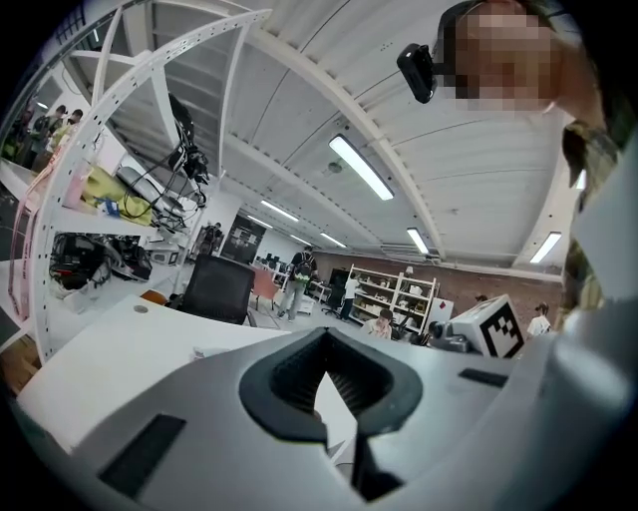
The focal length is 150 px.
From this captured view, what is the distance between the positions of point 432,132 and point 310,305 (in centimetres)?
432.5

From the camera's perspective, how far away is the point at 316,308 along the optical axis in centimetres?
497.2

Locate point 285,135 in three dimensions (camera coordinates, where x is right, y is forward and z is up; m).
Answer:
(-0.562, 1.964, 1.893)

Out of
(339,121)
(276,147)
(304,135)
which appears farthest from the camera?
(276,147)

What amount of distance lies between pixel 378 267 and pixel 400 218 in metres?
2.29

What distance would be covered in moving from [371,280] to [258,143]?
4849 mm

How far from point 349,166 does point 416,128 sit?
3.909 ft

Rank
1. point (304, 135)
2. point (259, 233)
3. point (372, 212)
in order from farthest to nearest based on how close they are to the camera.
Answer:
point (259, 233), point (372, 212), point (304, 135)

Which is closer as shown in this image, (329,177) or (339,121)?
(339,121)

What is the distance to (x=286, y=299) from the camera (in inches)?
123.05

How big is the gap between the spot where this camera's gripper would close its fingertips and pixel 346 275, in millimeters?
5297

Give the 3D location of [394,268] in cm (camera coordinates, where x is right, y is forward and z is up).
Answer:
(238.3, 462.9, -44.0)

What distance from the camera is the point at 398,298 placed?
13.437 feet

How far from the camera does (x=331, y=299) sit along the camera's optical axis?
514.3cm

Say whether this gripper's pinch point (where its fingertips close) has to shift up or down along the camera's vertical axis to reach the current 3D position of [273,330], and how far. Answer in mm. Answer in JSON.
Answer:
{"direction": "down", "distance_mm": 356}

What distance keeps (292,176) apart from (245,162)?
1246 mm

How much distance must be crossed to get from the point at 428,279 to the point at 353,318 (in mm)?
2706

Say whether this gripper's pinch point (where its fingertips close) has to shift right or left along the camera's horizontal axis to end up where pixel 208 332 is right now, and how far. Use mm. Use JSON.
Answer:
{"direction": "left", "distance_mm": 450}

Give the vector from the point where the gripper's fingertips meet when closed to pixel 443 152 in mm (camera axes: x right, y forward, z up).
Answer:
(1456, 1191, 1299)

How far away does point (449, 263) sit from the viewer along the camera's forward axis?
11.283ft

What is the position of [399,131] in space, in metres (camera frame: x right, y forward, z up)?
(0.901, 1.333, 1.441)

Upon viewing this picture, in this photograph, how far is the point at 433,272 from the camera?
3.86 meters

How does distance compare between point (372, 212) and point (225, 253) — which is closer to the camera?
point (372, 212)

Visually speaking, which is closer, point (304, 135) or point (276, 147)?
point (304, 135)

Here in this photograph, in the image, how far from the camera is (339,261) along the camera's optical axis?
6.17 meters

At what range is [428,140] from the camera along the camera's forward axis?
1.27 meters

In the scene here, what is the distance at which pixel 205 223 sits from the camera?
168.35 inches
